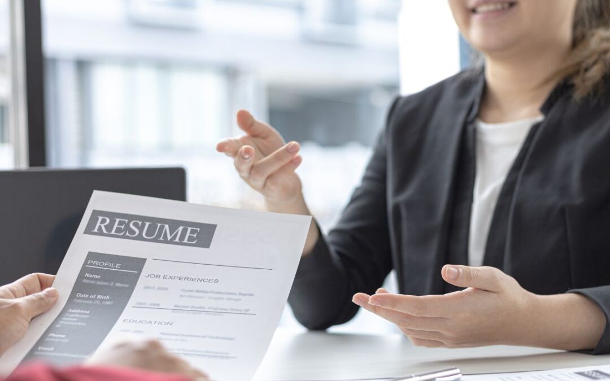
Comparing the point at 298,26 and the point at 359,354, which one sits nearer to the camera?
the point at 359,354

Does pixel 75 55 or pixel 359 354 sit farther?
pixel 75 55

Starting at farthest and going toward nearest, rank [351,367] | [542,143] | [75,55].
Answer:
[75,55] → [542,143] → [351,367]

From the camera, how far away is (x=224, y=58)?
17.0 feet

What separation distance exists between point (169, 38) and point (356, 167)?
5.98 feet

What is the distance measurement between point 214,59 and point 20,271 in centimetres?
450

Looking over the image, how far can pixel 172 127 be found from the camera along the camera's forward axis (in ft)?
16.6

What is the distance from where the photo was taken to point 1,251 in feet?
2.68

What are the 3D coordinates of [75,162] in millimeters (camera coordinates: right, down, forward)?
(-1734, -214, 4637)

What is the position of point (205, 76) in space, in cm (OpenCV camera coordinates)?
(-86, -98, 527)

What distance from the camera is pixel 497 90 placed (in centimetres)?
117

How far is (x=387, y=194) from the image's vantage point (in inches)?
47.9

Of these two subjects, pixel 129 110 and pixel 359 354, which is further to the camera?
pixel 129 110

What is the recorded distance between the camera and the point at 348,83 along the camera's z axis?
18.6ft

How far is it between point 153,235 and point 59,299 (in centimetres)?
12

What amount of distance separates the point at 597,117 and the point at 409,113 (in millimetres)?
352

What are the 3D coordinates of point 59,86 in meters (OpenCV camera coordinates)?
(-1.88, -0.80, 4.67)

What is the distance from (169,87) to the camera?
5.19 meters

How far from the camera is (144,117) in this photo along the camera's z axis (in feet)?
16.4

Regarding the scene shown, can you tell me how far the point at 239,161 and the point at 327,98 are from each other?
4.81m

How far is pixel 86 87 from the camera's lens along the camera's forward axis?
480 centimetres

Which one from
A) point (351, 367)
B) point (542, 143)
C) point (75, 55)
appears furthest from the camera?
point (75, 55)

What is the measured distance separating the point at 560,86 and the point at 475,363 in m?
0.57
